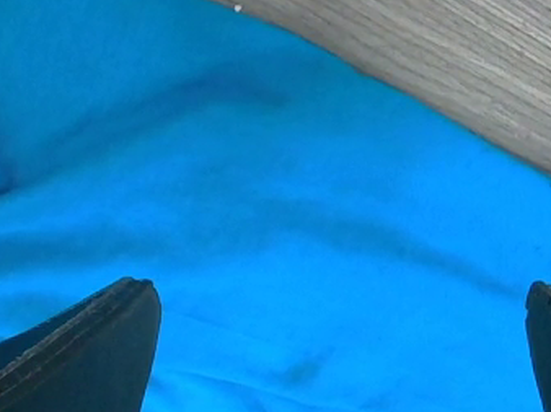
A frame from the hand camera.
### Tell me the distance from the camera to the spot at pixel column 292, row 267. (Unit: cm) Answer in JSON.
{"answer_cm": 23.1}

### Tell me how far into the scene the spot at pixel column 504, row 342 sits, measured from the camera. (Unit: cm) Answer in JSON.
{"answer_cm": 25.7}

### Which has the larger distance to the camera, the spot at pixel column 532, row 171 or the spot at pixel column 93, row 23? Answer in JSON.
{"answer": "spot at pixel column 532, row 171"}

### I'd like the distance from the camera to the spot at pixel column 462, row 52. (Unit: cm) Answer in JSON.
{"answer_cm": 21.7}

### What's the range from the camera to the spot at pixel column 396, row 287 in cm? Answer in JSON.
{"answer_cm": 24.1}

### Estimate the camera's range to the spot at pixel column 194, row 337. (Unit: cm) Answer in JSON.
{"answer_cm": 23.4}

